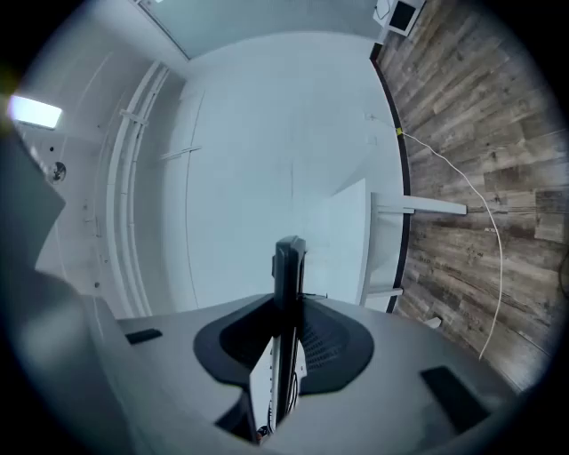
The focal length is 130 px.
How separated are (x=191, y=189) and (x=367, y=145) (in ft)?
6.15

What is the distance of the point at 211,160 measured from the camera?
1239mm

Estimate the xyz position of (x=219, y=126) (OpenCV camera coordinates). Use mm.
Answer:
(-732, -1112, 1202)

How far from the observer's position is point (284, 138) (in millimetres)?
1122

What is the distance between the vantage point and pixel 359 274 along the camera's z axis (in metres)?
0.49

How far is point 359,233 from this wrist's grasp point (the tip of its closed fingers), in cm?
52.7

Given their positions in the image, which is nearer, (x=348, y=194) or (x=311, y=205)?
(x=348, y=194)

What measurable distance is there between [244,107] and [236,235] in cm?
137.7

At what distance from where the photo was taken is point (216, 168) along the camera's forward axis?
1235 mm

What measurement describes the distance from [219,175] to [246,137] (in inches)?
18.65

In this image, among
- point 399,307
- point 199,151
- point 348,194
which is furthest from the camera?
point 199,151

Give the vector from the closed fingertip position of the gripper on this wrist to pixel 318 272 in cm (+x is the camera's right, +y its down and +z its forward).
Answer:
(30.9, 36.0, 104.9)

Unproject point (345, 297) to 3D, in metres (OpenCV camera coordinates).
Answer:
(0.318, 0.374, 0.627)

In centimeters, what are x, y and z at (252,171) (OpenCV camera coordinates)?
(-30.9, -51.9, 118.3)

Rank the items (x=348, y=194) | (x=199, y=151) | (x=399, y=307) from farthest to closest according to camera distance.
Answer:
(x=199, y=151), (x=399, y=307), (x=348, y=194)

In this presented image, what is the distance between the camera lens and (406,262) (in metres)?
1.00

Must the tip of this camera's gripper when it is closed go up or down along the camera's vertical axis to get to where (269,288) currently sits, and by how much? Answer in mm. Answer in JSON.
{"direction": "down", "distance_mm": 548}

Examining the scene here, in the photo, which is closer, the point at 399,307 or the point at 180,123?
the point at 399,307

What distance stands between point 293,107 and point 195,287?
2.31 meters

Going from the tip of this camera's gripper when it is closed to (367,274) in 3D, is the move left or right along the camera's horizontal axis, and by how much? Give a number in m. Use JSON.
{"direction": "right", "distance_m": 0.356}

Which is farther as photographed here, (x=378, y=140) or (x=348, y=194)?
(x=378, y=140)

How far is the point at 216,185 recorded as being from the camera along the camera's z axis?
124.6cm

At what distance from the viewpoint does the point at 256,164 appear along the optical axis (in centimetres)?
117.3

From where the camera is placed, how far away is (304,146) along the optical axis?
110.5cm

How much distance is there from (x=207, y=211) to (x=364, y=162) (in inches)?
63.31

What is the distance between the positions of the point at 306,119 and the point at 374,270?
5.097 ft

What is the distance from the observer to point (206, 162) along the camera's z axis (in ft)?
4.10
